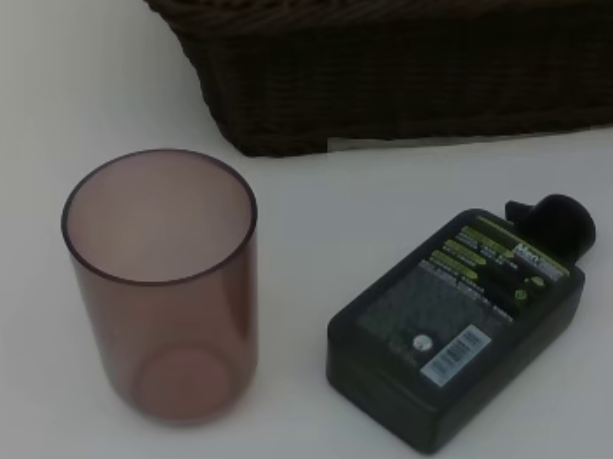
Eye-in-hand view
- Could you tell me how long the mauve cup is in the real world?
1) 11 centimeters
2) 5 centimeters
- 1
- Would a ruler show the mauve cup as wider than 3.5 centimeters?
1) Yes
2) No
- 1
- How wide is the flat dark-green bottle, for grasping purposes?
1) 7 centimeters
2) 4 centimeters
- 1
- how far between the mauve cup located at (162,284) and the dark-brown basket located at (453,61)
1) 42 centimeters
2) 21 centimeters
3) 84 centimeters
- 2
- So how far away from us is the mauve cup in this picture?
1) 17 centimeters
2) 36 centimeters
- 2
